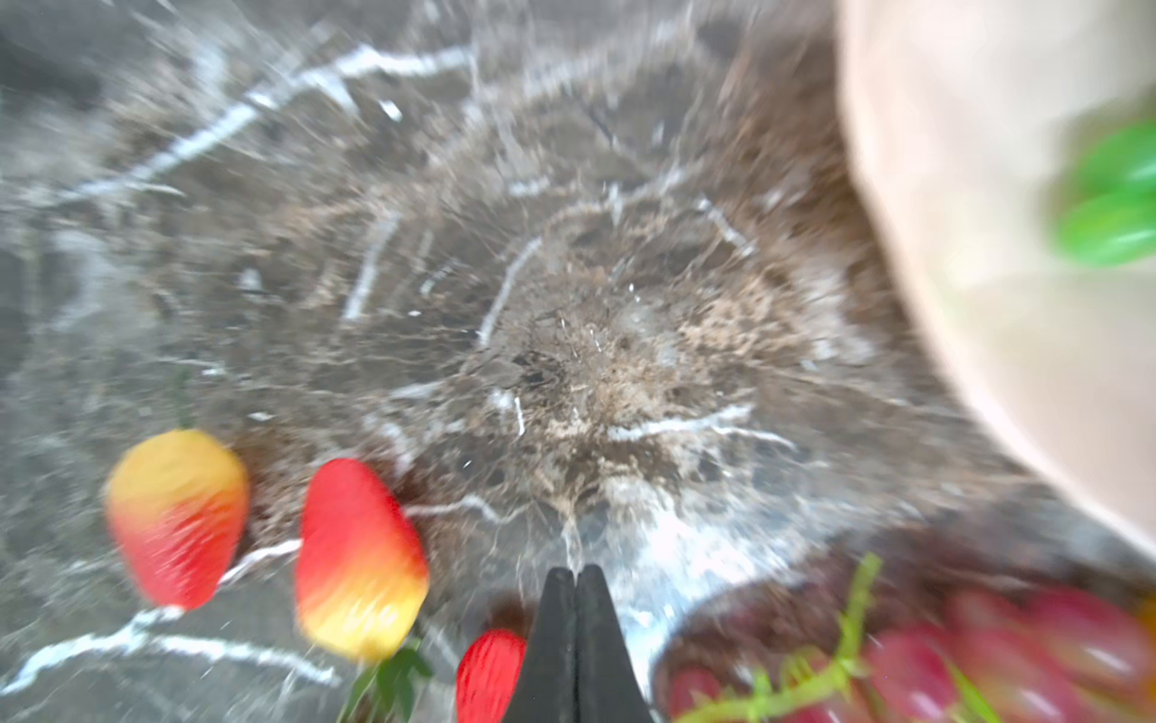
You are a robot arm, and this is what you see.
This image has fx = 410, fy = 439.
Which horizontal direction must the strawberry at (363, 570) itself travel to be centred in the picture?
right
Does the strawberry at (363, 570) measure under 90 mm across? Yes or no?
yes
